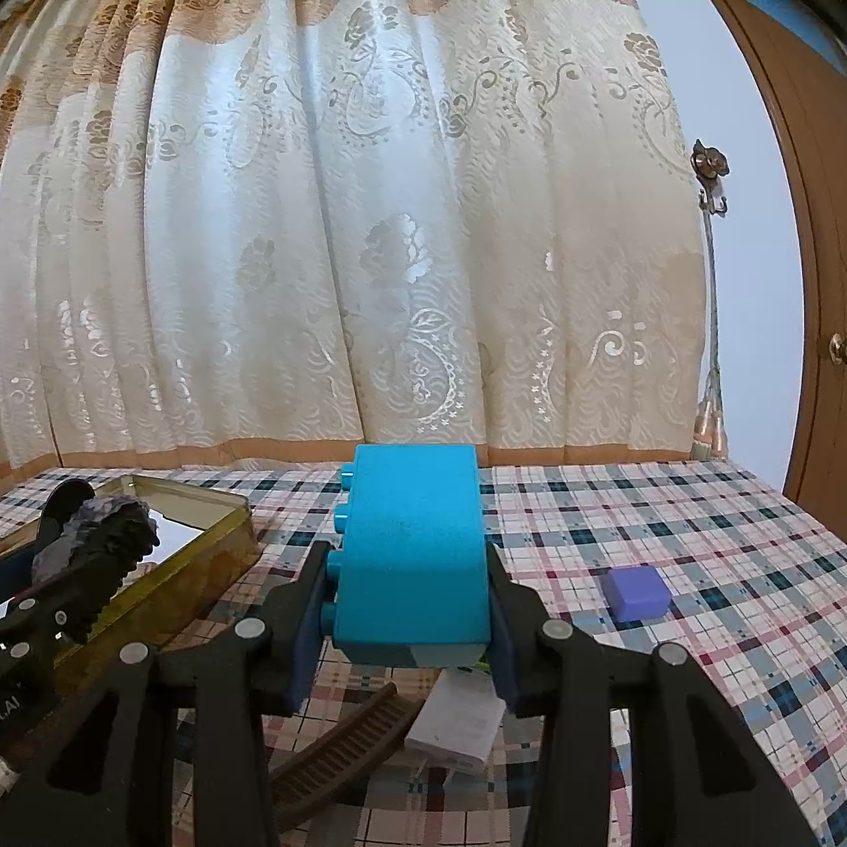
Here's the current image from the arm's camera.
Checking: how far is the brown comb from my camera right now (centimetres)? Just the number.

14.3

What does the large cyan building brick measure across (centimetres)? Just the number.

4.2

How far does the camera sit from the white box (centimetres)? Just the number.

14.8

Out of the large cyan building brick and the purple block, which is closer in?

large cyan building brick

